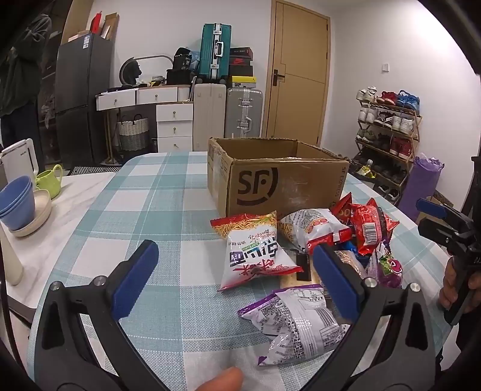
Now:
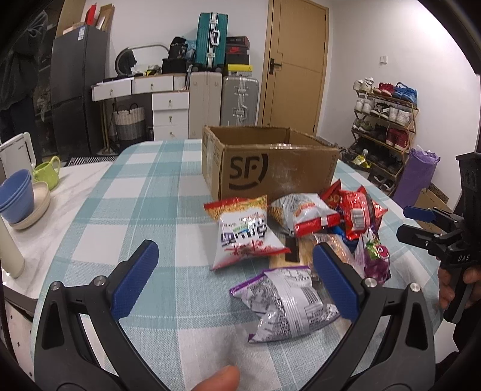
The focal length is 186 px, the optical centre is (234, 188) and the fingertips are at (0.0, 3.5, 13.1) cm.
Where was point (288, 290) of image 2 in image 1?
[302, 311]
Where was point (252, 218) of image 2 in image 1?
[262, 236]
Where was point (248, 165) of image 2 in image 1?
[257, 180]
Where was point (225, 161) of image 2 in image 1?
[233, 176]
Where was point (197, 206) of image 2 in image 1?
[202, 222]
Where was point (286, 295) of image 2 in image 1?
[299, 317]
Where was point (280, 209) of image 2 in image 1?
[290, 225]
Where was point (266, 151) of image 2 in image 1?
[276, 164]
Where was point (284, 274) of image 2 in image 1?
[296, 295]
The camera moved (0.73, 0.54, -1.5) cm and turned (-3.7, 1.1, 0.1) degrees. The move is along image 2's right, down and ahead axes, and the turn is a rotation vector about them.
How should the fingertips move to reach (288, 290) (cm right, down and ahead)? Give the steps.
In image 1: (302, 311)
Lens distortion: too large to triangulate
Depth ~ 16.2 cm
Right of the camera ~ 5.5 cm
Down from the camera ~ 10.3 cm
From the fingertips = (right, down, depth) - fingertips = (5.5, 10.3, 16.2) - (0.0, 3.5, 13.1) = (5.5, 6.8, 3.1) cm
Would closing now pinch that exact spot? no
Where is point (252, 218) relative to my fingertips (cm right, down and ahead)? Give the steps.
In image 1: (262, 236)
Lens distortion: small
Without the rotation = (262, 236) rotated by (3.7, -1.1, -0.1) degrees = (258, 223)
Parallax in x = 258 - 252 = 6 px, too small to triangulate
Depth ~ 24.8 cm
Right of the camera = (x - centre x) * depth / focal length = (252 - 234) * 24.8 / 186 = 2.4 cm
Down from the camera = (y - centre y) * depth / focal length = (218 - 188) * 24.8 / 186 = 4.0 cm
From the fingertips = (right, down, depth) - fingertips = (2.4, 4.0, 24.8) - (0.0, 3.5, 13.1) = (2.4, 0.5, 11.7) cm
Would closing now pinch that exact spot? no
